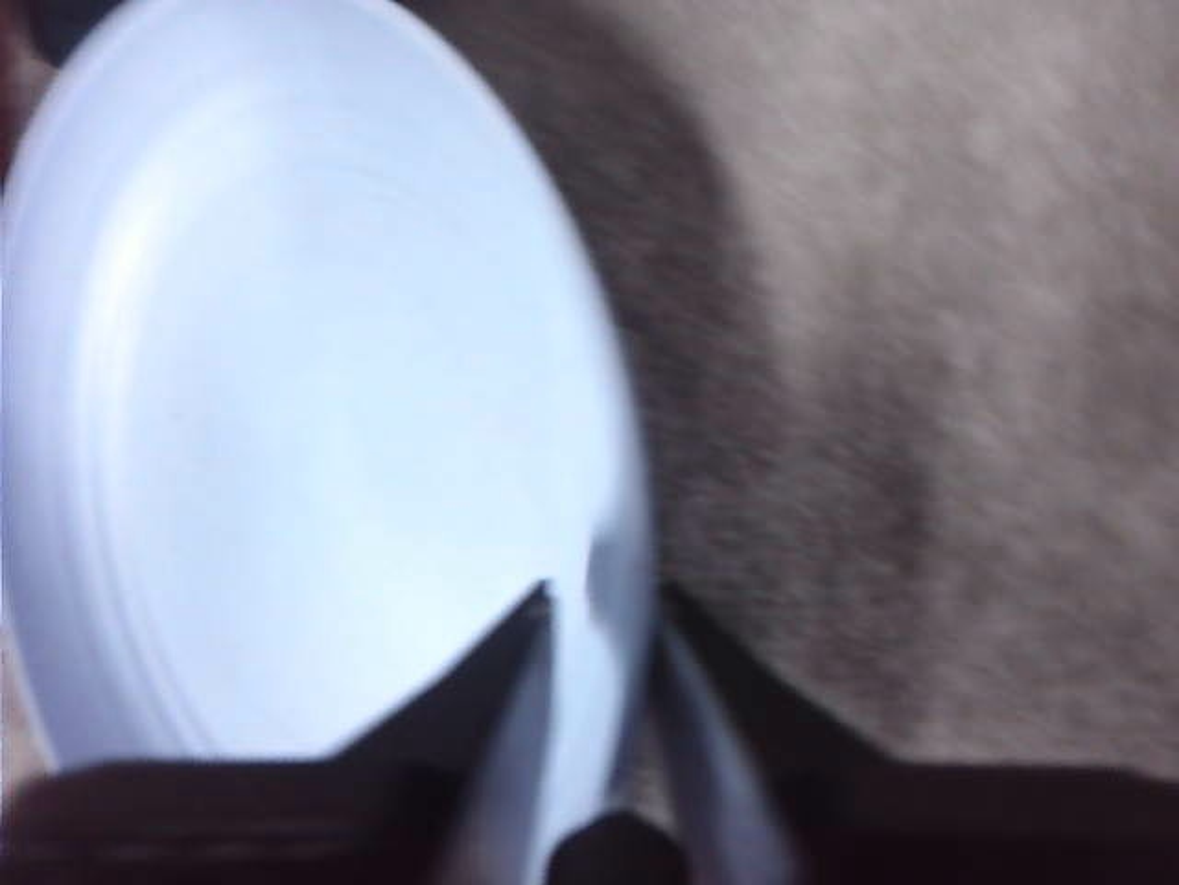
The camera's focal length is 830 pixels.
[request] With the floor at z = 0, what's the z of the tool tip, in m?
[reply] 0.021 meters
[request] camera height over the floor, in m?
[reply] 0.121 meters
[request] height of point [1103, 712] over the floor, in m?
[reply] 0.000 meters
